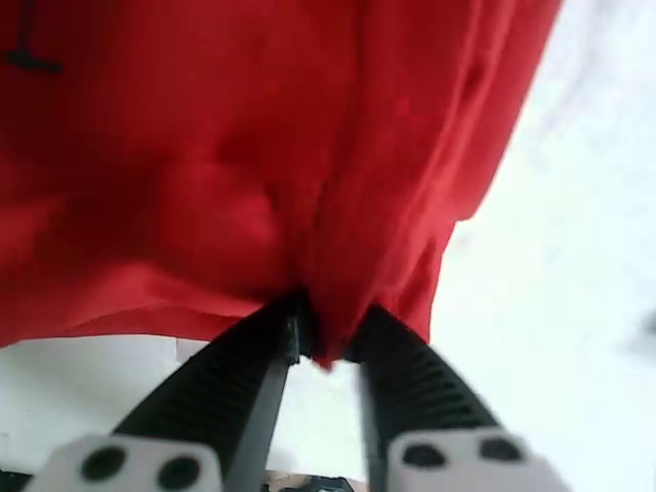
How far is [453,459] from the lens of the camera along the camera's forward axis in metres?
0.073

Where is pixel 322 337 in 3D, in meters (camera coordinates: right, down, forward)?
(-0.005, 0.027, 0.135)

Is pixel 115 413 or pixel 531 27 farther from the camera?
pixel 115 413

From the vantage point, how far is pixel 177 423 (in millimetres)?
84

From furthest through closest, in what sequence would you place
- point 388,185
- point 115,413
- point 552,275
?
point 115,413 → point 552,275 → point 388,185

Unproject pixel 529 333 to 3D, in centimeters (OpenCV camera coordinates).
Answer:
(7.2, 3.3, 17.5)

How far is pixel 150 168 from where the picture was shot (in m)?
0.133

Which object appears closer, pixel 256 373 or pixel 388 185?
pixel 256 373

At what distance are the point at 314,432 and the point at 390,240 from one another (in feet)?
0.431

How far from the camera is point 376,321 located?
0.124m

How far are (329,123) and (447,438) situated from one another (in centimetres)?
8.4

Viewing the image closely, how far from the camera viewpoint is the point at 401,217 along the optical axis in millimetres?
126

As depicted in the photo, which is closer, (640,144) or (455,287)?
(640,144)

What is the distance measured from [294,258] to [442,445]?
0.268 ft

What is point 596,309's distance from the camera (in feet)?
0.544

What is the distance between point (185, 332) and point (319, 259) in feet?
0.211

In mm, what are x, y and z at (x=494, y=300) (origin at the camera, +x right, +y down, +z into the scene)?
(57, 20, 167)

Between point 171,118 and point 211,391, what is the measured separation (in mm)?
73

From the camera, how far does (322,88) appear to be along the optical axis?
0.121 meters

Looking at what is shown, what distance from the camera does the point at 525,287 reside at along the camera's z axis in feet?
0.533

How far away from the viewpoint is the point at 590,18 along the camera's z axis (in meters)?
0.113

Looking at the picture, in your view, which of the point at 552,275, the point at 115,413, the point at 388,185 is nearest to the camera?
the point at 388,185

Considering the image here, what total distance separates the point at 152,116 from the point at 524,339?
0.491 ft
